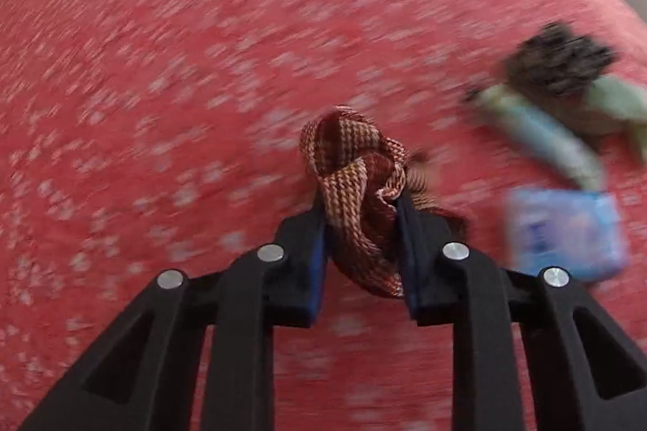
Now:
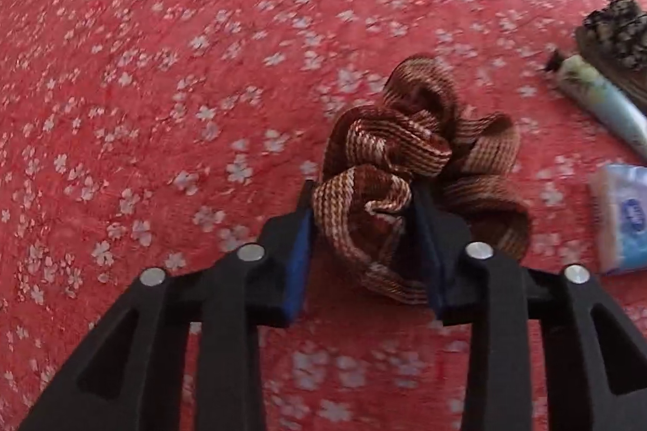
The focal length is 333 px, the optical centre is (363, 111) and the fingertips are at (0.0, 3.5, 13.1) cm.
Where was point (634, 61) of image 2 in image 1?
[560, 86]
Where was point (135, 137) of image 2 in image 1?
[106, 167]
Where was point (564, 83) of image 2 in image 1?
[483, 113]
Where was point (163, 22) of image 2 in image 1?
[130, 63]
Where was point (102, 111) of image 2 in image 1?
[79, 144]
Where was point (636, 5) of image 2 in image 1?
[569, 30]
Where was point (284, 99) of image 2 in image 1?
[223, 136]
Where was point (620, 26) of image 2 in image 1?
[546, 53]
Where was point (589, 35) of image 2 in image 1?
[517, 63]
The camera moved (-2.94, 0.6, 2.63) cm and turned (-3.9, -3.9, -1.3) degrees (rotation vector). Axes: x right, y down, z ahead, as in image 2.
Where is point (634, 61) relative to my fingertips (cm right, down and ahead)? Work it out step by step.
Same point in image 1: (560, 86)
Lens distortion: too large to triangulate
Depth ≈ 18.2 cm
Right of the camera ≈ 19.9 cm
Down from the camera ≈ -3.7 cm
Offset = (right, down, depth) - fingertips = (19.9, -3.7, 18.2) - (0.0, 3.5, 13.1) = (19.9, -7.2, 5.1) cm
Between the fingers? no
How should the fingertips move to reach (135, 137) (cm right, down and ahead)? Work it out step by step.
Same point in image 1: (106, 167)
Lens distortion: too large to triangulate
Depth ≈ 13.7 cm
Right of the camera ≈ -11.3 cm
Down from the camera ≈ 1.3 cm
Offset = (right, down, depth) - fingertips = (-11.3, 1.3, 13.7) - (0.0, 3.5, 13.1) = (-11.3, -2.2, 0.6) cm
Between the fingers? no
